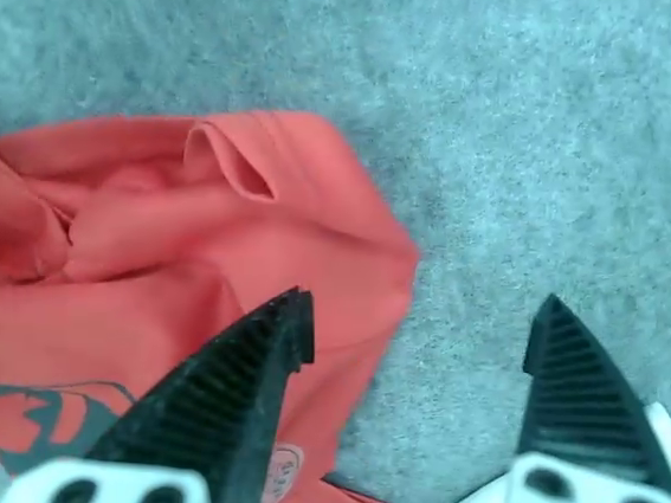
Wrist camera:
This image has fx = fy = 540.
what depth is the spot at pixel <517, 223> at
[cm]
It's about 18.6 cm away.

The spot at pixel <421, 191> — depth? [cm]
I'd estimate 18.1 cm.

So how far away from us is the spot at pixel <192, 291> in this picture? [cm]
Its depth is about 17.0 cm.

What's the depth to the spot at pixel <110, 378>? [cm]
Maybe 17.7 cm.

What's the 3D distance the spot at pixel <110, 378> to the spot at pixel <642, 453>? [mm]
I'd say 153 mm.

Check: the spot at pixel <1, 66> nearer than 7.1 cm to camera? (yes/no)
no

